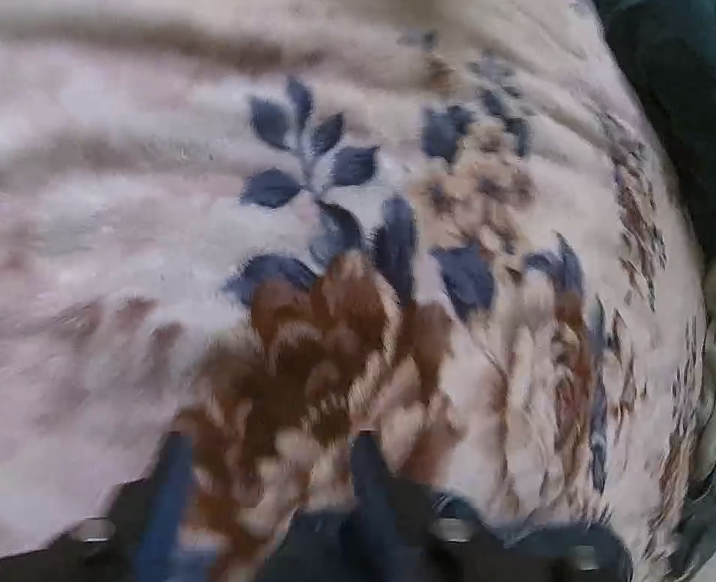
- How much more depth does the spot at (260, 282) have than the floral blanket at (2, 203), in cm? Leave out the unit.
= 5.1
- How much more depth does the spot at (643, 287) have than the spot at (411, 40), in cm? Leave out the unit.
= 17.8
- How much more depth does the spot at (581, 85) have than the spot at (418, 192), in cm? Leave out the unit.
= 15.2
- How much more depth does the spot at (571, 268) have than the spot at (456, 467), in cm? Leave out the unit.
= 8.9
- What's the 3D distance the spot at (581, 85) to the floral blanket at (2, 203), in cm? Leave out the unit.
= 45.1
